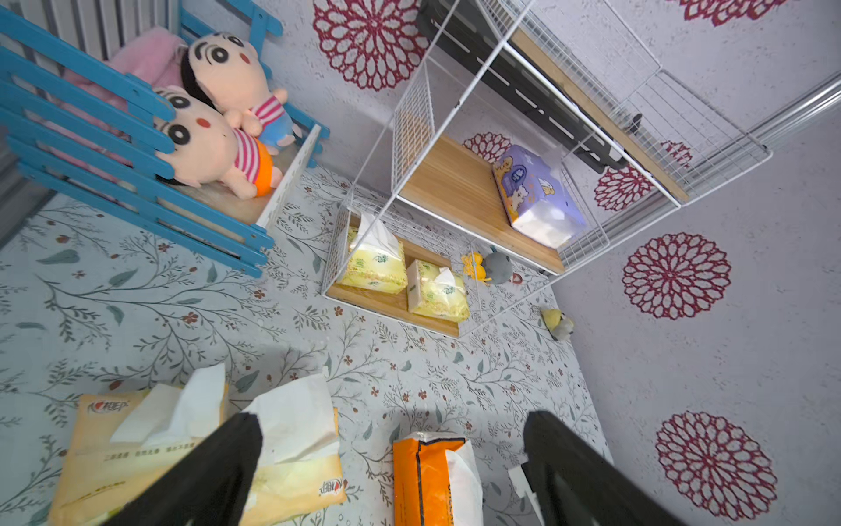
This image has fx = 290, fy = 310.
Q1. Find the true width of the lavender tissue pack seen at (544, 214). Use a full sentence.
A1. The lavender tissue pack seen at (544, 214) is roughly 8.6 cm across.

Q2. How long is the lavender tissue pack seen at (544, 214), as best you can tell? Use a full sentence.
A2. Based on the photo, the length of the lavender tissue pack seen at (544, 214) is estimated at 16.4 cm.

